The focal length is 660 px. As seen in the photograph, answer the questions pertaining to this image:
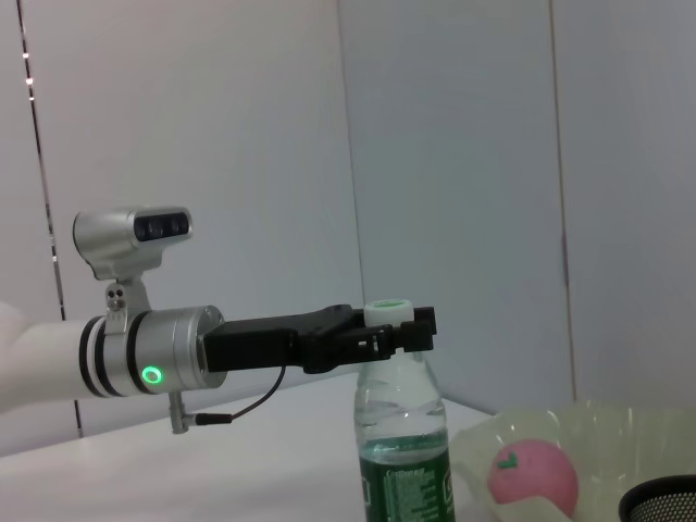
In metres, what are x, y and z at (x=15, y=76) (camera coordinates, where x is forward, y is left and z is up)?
(0.730, 0.373, 0.204)

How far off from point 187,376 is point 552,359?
0.367m

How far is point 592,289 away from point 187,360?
1.181 ft

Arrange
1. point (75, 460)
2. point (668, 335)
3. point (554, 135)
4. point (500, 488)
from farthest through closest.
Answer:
point (75, 460) → point (554, 135) → point (668, 335) → point (500, 488)

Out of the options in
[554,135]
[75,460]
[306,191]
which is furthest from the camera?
[306,191]

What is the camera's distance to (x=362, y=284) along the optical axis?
0.953 metres

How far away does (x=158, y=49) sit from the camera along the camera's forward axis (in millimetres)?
803

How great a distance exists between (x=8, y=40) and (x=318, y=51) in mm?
375

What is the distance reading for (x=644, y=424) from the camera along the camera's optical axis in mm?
540

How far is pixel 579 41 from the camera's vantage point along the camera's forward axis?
570mm

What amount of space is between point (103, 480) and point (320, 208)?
44.0cm

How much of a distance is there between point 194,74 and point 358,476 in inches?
20.66

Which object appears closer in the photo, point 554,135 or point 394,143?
point 554,135

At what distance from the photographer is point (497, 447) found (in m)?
0.541

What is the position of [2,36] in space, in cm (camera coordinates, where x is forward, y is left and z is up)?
(72.5, 38.5, 24.7)

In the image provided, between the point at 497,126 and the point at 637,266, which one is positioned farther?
the point at 497,126

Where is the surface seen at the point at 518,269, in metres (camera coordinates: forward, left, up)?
(0.670, -0.165, -0.007)

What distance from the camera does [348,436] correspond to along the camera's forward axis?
706 millimetres

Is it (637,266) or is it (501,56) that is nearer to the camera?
(637,266)

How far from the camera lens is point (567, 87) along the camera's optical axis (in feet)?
1.926

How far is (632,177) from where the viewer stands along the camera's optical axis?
0.541 m

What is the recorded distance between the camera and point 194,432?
76.4 cm

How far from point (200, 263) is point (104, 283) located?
116 mm
